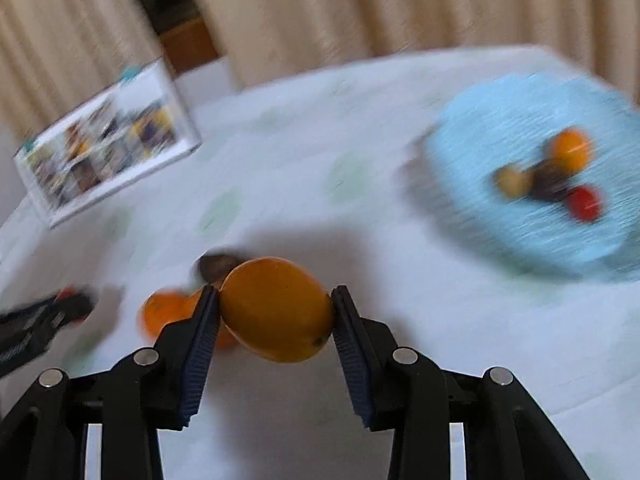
Which side of the dark fruit located at (x=550, y=187) would I tap, right or left as seen in the image, to move it closer to the orange fruit located at (x=274, y=307)?

Right

Suppose a robot must pull the dark fruit located at (x=550, y=187), not push it, so it lines up with the image centre. Which side of the dark fruit located at (x=550, y=187) should the gripper hold, left or right?

Left

Would the dark fruit located at (x=550, y=187) need a longer hook than the orange fruit located at (x=274, y=307) to pull it in to the camera?

Yes

